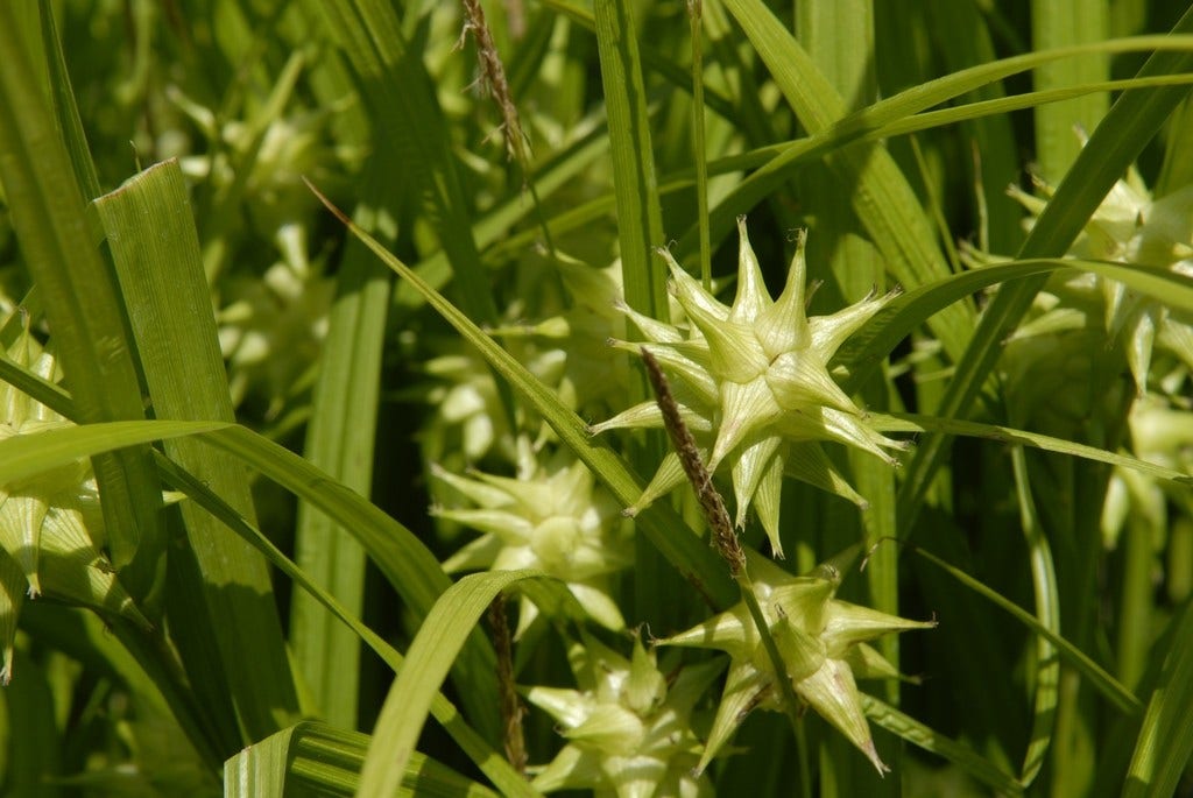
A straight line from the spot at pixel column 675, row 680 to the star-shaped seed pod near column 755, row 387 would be 42 mm long.
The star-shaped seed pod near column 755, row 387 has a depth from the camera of 179 mm.
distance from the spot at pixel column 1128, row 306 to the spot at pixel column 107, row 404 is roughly 115 mm
